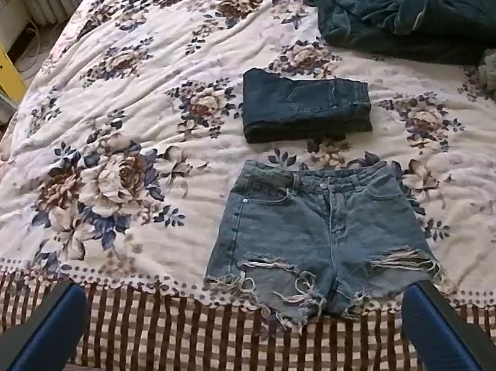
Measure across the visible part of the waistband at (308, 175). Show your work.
True size ≈ 36.4 cm
Endpoints: (241, 175), (387, 175)
Apparent size = 387 − 241 = 146 px
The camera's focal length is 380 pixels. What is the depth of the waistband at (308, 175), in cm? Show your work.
Distance from the camera = focal length × true size ÷ apparent size = 380 × 36.4 ÷ 146 = 94.7 cm
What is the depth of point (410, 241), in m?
0.791
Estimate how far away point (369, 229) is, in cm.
82.2
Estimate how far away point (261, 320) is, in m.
0.729
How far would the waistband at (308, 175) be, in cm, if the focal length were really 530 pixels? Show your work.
Distance from the camera = focal length × true size ÷ apparent size = 530 × 36.4 ÷ 146 = 132.1 cm
